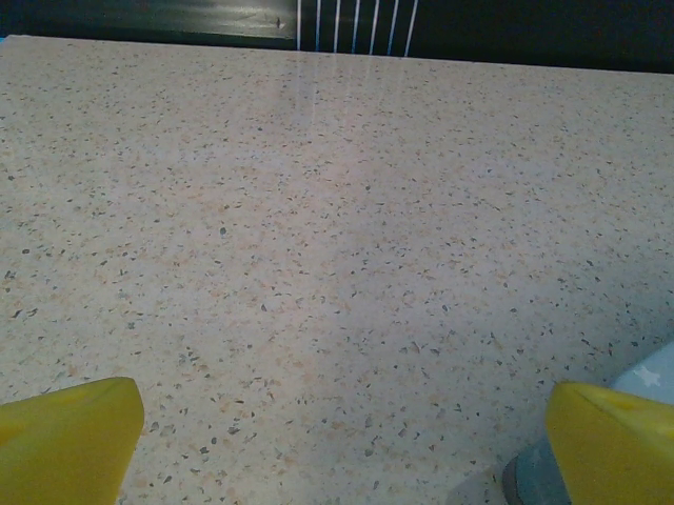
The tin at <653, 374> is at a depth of 0.11 metres.
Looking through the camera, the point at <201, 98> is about 0.33 metres away.
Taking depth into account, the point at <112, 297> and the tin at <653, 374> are 0.21 metres apart.
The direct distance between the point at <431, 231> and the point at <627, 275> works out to 0.11 metres.
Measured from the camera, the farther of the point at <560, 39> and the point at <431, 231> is the point at <560, 39>.
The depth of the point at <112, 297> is 0.20 metres.
